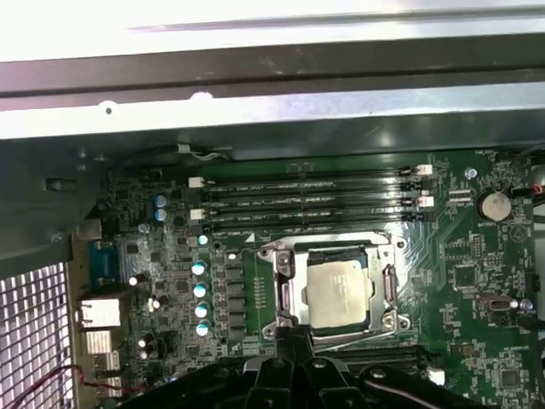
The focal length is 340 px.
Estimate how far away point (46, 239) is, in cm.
15.8
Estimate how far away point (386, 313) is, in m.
0.230
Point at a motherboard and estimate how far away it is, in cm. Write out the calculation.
Pixel: (398, 253)
Edges: (92, 279), (536, 279)
Span in the image = 536 - 92 = 444 px
True span ≈ 30.4 cm
Distance from the camera = focal length · true span / span in the image = 340 · 30.4 / 444 = 23.3 cm
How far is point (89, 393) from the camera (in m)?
0.211
